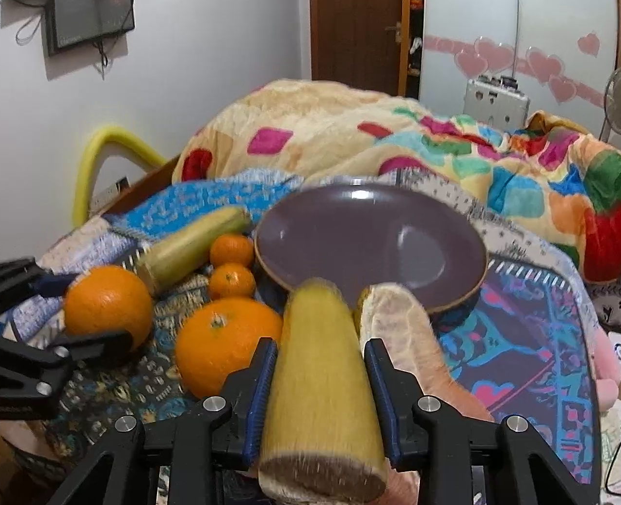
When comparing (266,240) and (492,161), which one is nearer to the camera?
(266,240)

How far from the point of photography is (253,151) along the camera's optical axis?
60.2cm

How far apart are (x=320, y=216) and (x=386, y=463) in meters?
0.244

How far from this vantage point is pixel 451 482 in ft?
0.140

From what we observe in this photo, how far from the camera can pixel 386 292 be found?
15.9 centimetres

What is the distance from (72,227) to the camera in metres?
0.955

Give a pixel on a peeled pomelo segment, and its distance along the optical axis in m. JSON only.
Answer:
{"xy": [400, 322], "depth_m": 0.148}

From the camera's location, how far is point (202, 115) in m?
1.543

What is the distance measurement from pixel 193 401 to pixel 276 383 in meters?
0.090

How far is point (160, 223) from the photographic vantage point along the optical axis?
31.5 centimetres

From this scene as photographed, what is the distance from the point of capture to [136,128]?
3.779ft

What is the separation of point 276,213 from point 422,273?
0.141 metres

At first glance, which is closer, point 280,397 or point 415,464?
point 415,464

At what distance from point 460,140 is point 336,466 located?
764 millimetres

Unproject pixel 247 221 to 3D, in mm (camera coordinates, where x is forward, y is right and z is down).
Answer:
(273, -58, -29)

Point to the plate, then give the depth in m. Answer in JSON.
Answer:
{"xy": [308, 225], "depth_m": 0.276}

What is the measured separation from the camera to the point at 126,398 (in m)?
0.143

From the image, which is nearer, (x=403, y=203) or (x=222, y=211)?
(x=222, y=211)

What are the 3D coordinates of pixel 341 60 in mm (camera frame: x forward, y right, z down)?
(2267, 257, -1715)
